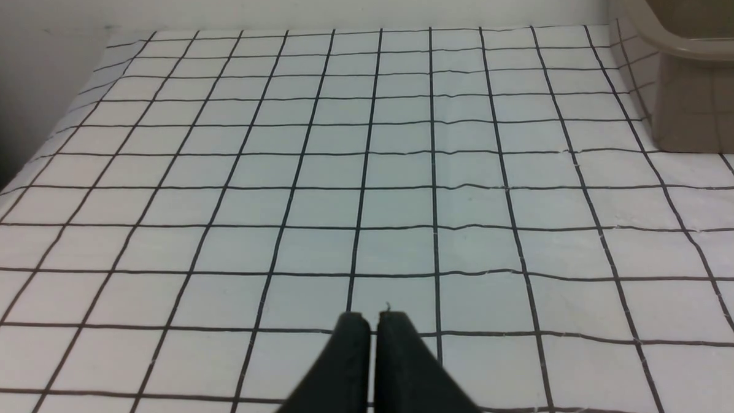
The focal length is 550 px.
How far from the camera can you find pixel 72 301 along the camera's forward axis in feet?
1.014

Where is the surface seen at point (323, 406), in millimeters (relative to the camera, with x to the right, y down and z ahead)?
(-6, 29, 79)

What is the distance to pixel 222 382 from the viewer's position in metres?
0.266

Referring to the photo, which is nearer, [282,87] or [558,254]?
[558,254]

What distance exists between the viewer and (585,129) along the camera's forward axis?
0.406 metres

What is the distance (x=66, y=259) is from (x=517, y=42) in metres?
0.412

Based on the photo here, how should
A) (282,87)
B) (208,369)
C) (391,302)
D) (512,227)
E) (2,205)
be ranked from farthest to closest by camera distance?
1. (282,87)
2. (2,205)
3. (512,227)
4. (391,302)
5. (208,369)

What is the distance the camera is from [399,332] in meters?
0.103

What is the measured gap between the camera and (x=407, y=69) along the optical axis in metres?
0.491

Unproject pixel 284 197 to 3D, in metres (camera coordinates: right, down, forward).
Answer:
(-0.055, -0.006, 0.368)

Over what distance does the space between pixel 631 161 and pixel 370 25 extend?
0.295 m

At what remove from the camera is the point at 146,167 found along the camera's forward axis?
15.81 inches

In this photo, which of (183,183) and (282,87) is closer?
(183,183)

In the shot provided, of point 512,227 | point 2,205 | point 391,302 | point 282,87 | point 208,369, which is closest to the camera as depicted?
point 208,369

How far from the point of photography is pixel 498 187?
1.191 feet

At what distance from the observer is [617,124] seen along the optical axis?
41.0 cm

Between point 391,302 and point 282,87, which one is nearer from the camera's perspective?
point 391,302

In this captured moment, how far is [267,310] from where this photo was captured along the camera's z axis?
0.297 meters

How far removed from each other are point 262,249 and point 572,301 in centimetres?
17.6

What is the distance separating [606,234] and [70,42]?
1.888ft

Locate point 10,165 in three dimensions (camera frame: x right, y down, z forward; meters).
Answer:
(-0.475, -0.054, 0.737)

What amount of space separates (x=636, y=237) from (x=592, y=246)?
2.7 cm

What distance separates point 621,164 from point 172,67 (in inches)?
15.41
